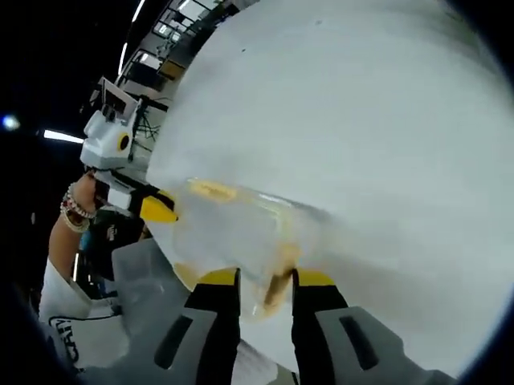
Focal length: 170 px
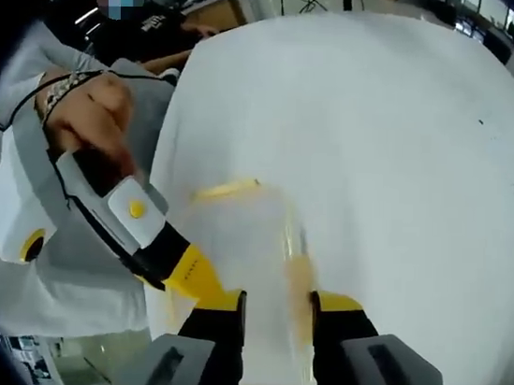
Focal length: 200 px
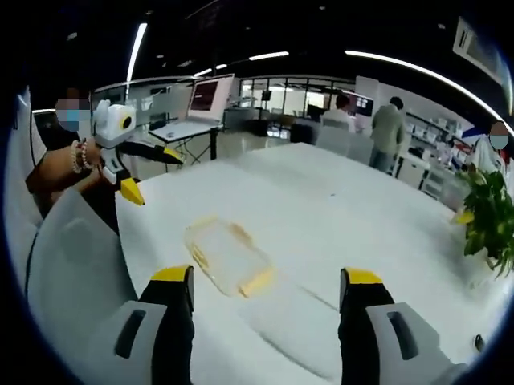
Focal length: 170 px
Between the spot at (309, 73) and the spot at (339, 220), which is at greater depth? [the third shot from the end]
spot at (309, 73)

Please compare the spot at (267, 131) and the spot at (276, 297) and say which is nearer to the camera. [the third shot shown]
spot at (276, 297)

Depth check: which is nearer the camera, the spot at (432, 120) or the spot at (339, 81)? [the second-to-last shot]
spot at (432, 120)

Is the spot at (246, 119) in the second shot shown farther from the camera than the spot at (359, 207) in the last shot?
No

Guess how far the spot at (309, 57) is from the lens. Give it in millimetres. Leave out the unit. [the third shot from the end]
203

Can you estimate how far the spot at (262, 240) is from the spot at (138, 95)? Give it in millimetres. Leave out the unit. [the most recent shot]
6130

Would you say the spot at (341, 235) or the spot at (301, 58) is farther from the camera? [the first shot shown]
spot at (301, 58)

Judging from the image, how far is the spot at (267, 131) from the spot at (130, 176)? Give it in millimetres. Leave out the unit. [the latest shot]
5241

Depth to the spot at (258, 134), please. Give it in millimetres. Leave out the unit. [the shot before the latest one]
257

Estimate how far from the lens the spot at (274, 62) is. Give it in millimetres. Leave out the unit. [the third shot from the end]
249

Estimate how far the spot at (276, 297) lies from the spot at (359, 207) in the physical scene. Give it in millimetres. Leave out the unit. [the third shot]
406

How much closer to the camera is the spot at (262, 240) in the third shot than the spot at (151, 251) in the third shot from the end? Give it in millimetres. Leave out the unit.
78

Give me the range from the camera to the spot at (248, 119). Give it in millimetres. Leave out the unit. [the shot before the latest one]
274

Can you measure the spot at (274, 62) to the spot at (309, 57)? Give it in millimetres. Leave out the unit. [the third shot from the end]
75

